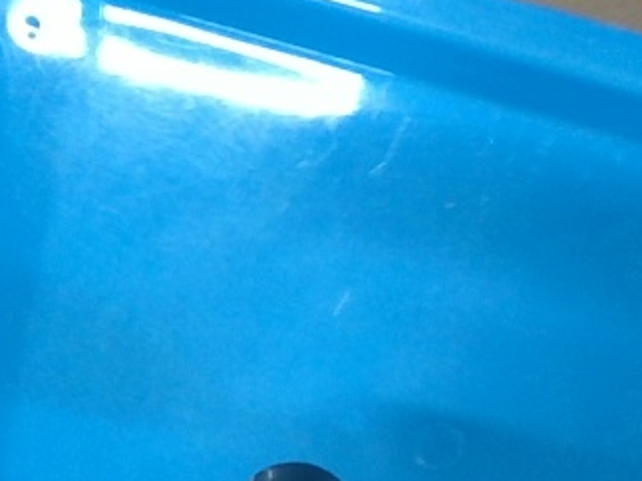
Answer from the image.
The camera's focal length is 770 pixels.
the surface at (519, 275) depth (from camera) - 237 millimeters
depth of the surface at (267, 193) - 242 millimeters
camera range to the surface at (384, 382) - 246 millimeters
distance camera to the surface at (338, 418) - 249 millimeters
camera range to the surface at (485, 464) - 246 millimeters
